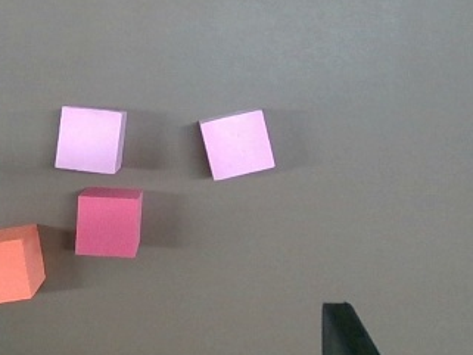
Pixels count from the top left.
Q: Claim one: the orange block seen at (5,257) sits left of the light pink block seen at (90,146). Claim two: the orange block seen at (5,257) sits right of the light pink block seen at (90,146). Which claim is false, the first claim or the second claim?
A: The second claim
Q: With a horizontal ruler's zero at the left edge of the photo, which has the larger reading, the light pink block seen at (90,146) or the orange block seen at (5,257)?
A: The light pink block
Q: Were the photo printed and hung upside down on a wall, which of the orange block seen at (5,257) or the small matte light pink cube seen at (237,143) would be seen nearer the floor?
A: The small matte light pink cube
